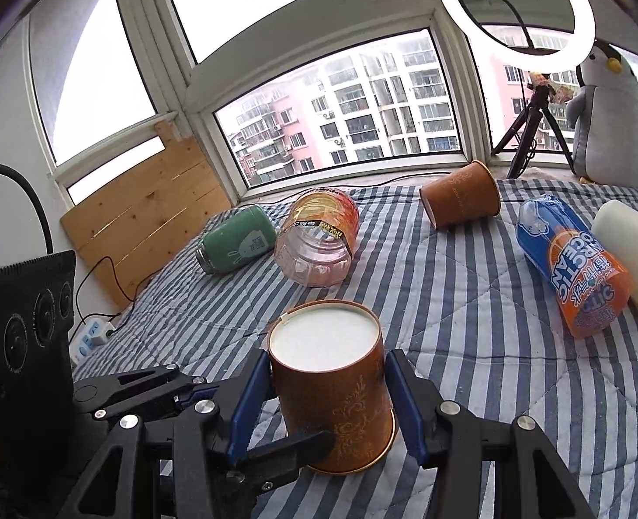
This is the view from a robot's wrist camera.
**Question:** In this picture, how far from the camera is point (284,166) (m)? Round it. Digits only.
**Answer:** 0.76

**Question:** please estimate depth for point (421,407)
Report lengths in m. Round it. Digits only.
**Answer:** 0.07

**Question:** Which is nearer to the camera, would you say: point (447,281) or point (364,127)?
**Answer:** point (447,281)

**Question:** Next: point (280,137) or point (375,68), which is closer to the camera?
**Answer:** point (375,68)

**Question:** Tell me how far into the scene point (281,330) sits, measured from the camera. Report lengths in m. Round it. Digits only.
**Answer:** 0.13

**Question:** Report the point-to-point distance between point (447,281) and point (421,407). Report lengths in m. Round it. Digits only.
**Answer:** 0.19

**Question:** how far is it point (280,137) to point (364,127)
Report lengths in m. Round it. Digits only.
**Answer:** 0.24

